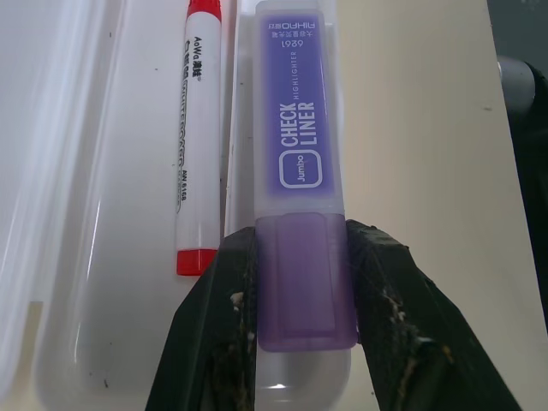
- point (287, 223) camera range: 3.6 in.
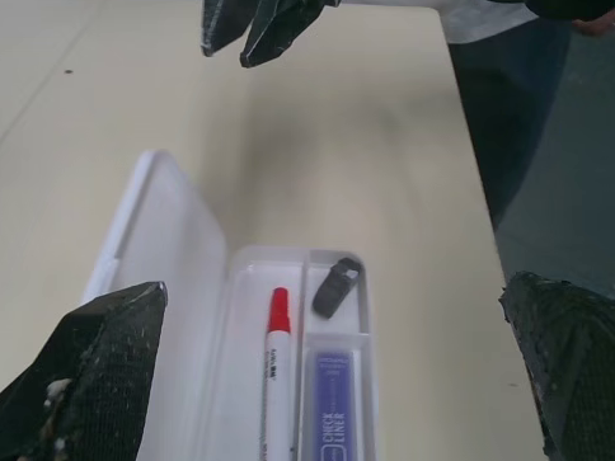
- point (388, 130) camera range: 17.0 in.
